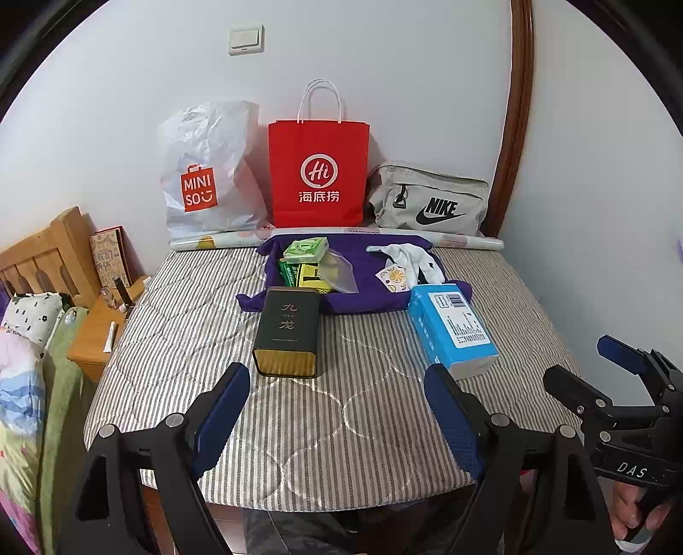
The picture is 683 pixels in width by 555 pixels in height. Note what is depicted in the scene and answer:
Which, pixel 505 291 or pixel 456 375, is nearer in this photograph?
pixel 456 375

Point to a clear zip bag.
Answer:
[339,269]

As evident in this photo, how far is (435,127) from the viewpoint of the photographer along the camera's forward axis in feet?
1.975

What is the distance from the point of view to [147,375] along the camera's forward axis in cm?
31.1

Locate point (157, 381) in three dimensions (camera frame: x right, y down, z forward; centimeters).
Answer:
(-26.7, 12.6, 30.7)

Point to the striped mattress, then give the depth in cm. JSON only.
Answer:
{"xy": [341, 427], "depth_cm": 29.4}

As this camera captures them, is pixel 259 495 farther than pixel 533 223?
No

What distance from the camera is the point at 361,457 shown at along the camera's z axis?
0.868 feet

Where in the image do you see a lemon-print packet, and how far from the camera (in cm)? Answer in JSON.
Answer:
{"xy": [392, 278], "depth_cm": 48.1}

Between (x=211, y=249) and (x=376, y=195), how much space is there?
0.432 metres

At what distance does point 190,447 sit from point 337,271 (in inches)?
16.88

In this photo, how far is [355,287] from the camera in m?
0.479

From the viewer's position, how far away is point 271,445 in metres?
0.269

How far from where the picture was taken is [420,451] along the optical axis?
270 mm

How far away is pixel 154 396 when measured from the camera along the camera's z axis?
28.9 cm

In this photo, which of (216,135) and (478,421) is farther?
(216,135)

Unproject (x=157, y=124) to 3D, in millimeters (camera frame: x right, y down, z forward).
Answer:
(-492, -472, 472)

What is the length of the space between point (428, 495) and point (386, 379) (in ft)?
0.565

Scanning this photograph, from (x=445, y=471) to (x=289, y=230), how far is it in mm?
542

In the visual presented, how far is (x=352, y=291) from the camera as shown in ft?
1.504
